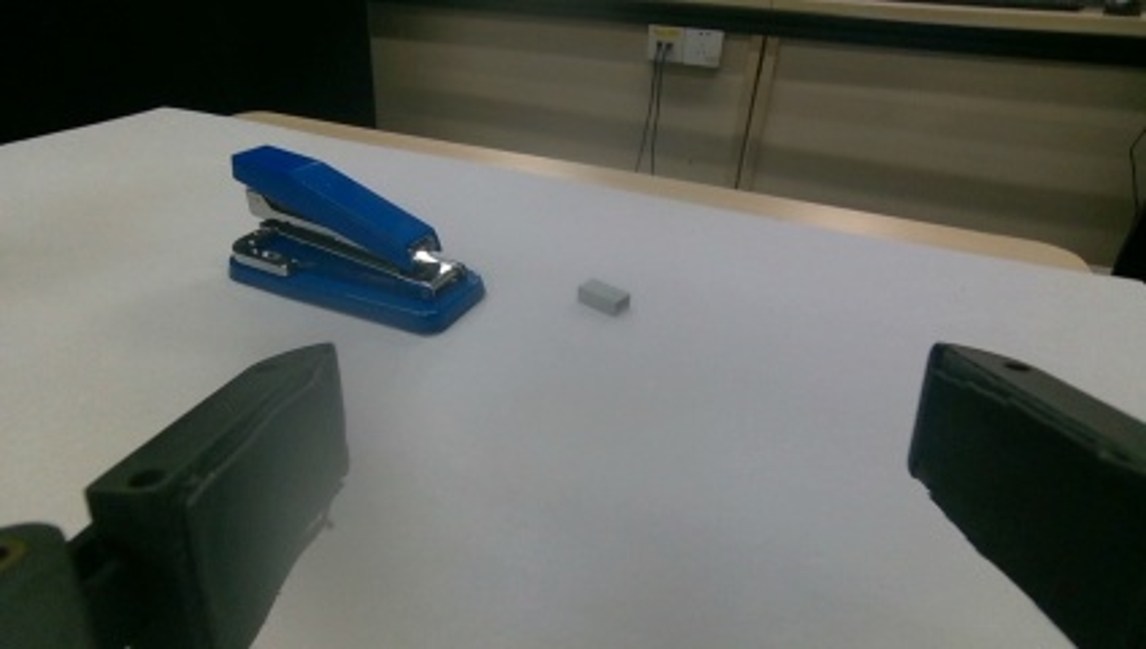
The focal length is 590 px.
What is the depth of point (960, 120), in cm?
125.6
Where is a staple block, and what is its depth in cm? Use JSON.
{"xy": [598, 296], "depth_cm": 28.6}
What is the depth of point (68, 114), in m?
0.806
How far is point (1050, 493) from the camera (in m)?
0.067
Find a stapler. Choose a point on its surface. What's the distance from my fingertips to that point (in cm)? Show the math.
Where the fingertips would meet: pixel (618, 358), depth ≈ 11.2 cm
Stapler: pixel (339, 250), depth ≈ 28.4 cm
Ahead = object depth - fingertip depth = 28.4 - 11.2 = 17.2 cm
Right of the fingertips ≈ -12.2 cm
Down from the fingertips ≈ -4.2 cm
Straight-line distance = √(ahead² + right² + down²) = √(17.2² + (-12.2)² + (-4.2)²) = 21.5 cm
